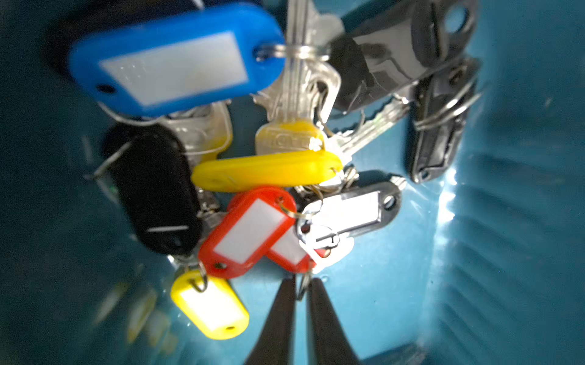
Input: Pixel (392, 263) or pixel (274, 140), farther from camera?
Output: Pixel (392, 263), I'd say.
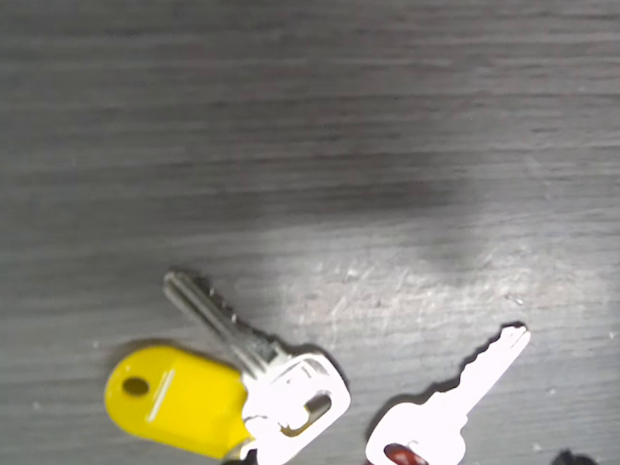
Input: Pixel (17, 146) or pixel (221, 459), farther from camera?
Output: Pixel (221, 459), I'd say.
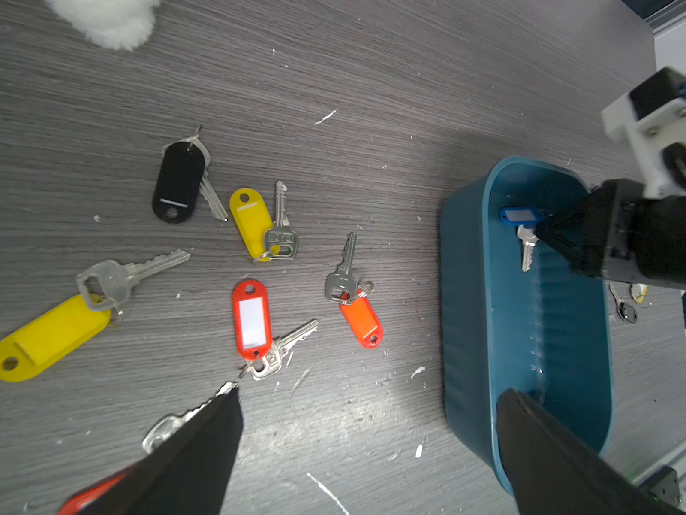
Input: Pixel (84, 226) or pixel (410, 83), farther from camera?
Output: Pixel (410, 83), I'd say.
